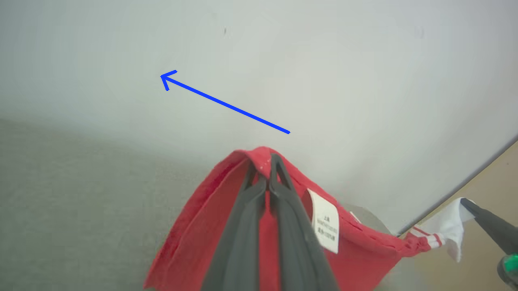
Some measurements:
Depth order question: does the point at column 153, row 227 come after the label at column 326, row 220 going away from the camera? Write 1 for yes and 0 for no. 1
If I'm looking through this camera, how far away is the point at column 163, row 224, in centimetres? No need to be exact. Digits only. 26
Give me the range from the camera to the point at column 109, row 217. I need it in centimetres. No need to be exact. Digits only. 23
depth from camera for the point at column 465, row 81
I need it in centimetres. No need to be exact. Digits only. 66
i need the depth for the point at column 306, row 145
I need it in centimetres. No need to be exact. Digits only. 64
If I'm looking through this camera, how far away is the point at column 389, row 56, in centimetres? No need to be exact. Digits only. 54
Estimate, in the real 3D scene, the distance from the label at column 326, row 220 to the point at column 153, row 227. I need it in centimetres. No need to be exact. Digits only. 22
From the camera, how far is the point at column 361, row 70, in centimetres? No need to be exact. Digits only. 54
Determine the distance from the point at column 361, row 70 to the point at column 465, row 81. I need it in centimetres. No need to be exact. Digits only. 47
